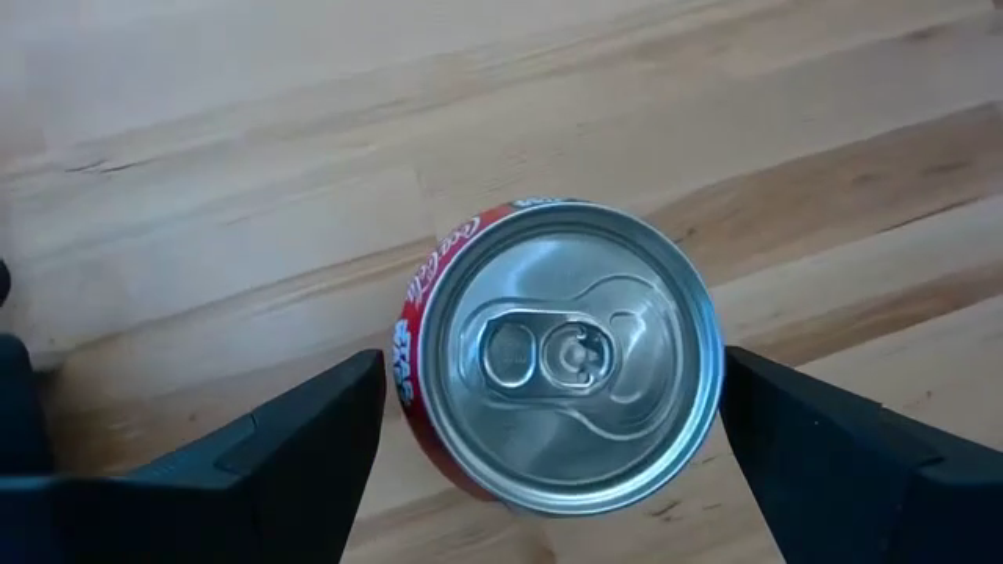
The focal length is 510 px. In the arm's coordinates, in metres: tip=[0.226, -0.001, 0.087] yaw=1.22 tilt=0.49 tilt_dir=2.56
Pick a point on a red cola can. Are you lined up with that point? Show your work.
Red cola can: pixel (563, 359)
Where the gripper would land: (552, 374)
Offset right in the image ≈ -0.001 m
Offset up in the image ≈ 0.003 m
Image right, in the arm's axes = (cos(yaw), sin(yaw)) = (cos(1.22), sin(1.22)) = (0.344, 0.939)
Image up, in the arm's axes = (-sin(yaw), cos(yaw)) = (-0.939, 0.344)
Move = offset right × image right + offset up × image up = -0.001 × (0.344, 0.939) + 0.003 × (-0.939, 0.344) = (-0.003, 0.000) m
New position = tip + move = (0.226, -0.001) + (-0.003, 0.000) = (0.223, -0.001) m
Length of the move = √((-0.003)² + 0.000²) = 0.003 m
Lined up (within 0.02 m)? 0.003 < 0.02, so yes
